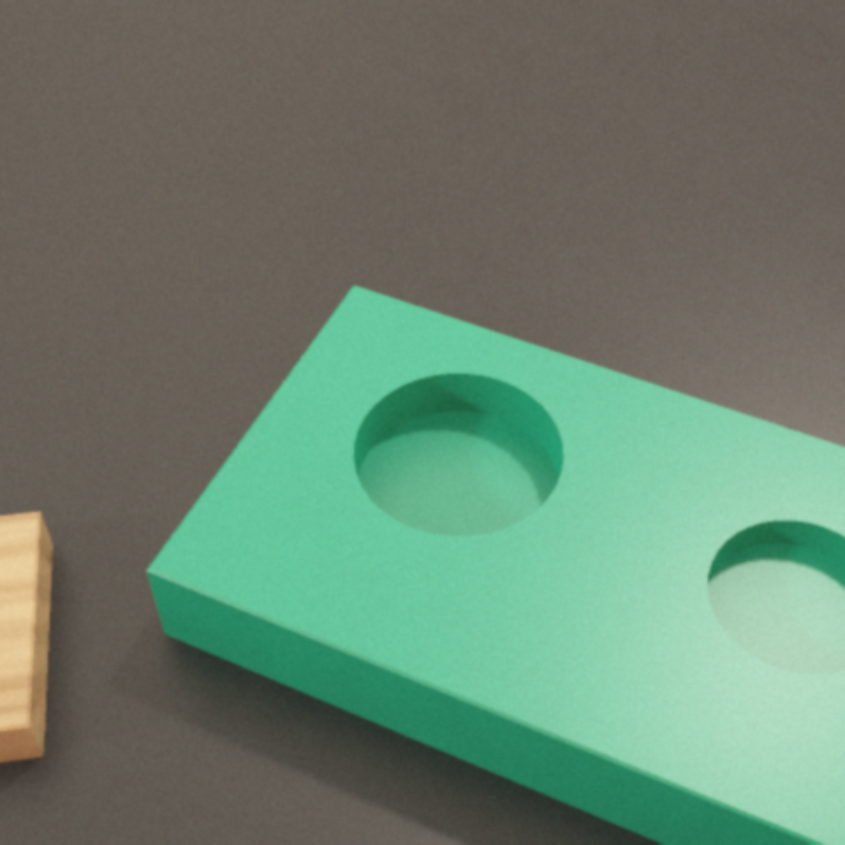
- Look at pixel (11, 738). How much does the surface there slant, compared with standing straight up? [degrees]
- approximately 1 deg
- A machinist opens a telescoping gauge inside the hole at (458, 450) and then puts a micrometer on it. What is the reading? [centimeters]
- approximately 3.9 cm
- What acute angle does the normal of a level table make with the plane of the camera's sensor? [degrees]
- approximately 50 deg
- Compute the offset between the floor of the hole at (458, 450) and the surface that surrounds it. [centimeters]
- approximately 1.1 cm
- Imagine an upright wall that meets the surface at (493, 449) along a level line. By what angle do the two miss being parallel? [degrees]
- approximately 90 deg
